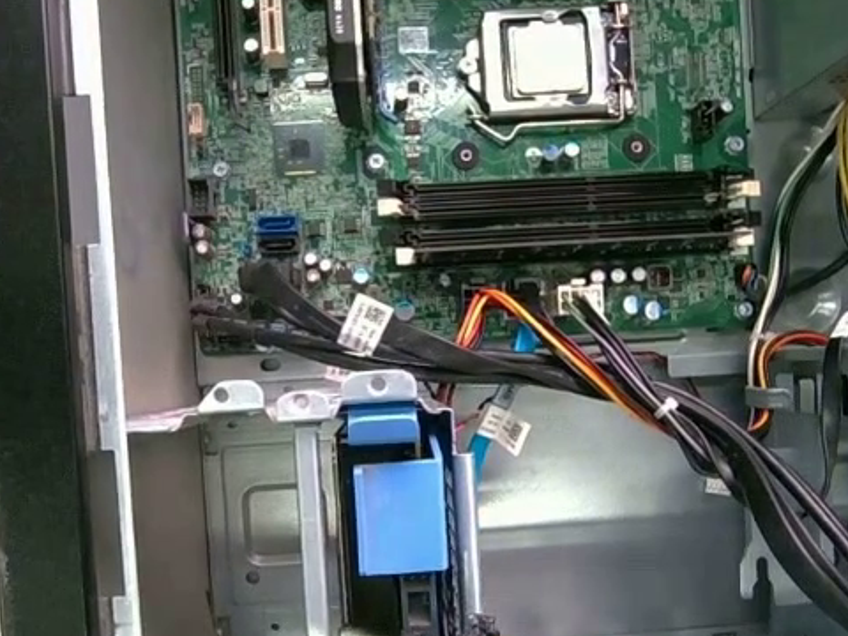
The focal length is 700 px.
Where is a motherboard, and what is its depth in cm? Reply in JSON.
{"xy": [419, 131], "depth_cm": 29.7}
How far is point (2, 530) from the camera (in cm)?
14.3
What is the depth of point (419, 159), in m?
0.298
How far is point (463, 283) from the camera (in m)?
0.278
